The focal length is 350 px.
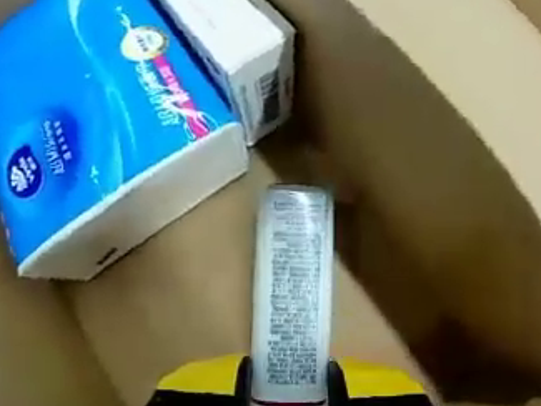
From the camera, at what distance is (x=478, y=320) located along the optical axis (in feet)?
0.362

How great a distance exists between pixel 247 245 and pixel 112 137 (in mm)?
76

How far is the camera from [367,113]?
4.08 inches

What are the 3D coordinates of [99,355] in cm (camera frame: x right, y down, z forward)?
(-8.3, 7.3, 14.3)

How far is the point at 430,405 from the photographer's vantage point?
0.235ft

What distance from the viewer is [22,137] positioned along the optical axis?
0.106 m

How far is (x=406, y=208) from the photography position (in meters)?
0.118

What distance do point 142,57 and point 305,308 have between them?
0.101 meters

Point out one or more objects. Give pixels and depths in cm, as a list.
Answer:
- white carton (217, 5): 10.8 cm
- silver spray bottle (292, 288): 9.9 cm
- blue soft tissue pack (92, 122): 10.5 cm
- open cardboard shoe box (500, 113): 7.2 cm

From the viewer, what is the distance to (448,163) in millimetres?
82

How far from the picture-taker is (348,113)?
11.4cm

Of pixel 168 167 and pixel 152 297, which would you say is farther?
pixel 152 297

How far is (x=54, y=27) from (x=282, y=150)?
0.402 ft

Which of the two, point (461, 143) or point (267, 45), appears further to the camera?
point (267, 45)

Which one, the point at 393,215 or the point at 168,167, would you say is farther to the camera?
the point at 393,215

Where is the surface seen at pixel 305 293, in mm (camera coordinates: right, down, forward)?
(10, 26, 98)

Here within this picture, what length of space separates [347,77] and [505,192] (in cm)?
5.7

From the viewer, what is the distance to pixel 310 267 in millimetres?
100
